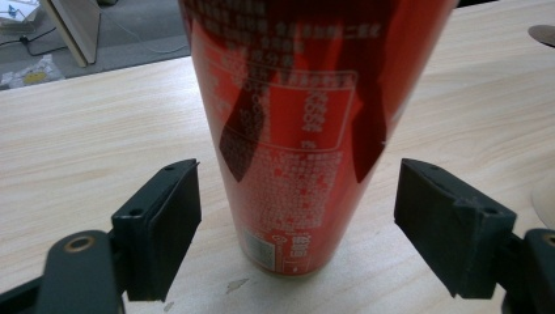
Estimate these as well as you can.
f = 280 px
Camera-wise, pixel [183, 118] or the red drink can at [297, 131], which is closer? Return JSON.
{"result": "red drink can at [297, 131]"}

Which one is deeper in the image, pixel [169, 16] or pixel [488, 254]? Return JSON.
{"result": "pixel [169, 16]"}

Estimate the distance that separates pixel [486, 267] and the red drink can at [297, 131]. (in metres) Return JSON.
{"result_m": 0.057}

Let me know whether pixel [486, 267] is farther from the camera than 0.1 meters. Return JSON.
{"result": false}

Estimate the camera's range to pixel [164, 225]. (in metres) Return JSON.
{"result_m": 0.071}

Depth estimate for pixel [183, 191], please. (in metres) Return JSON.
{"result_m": 0.085}

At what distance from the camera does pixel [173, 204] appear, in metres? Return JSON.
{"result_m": 0.077}

